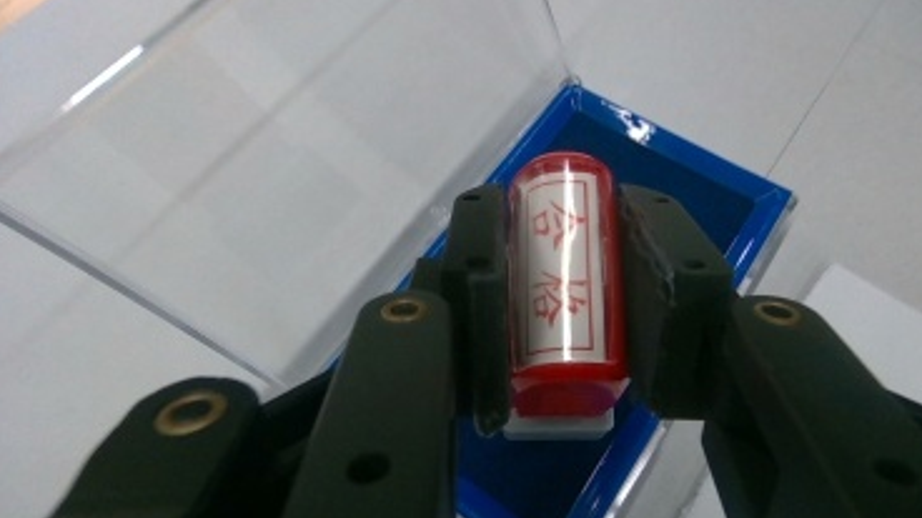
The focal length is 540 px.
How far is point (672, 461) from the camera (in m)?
0.152
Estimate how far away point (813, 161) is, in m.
0.191
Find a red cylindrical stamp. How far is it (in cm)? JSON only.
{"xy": [569, 354], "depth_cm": 9.7}
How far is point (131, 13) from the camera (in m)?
0.237
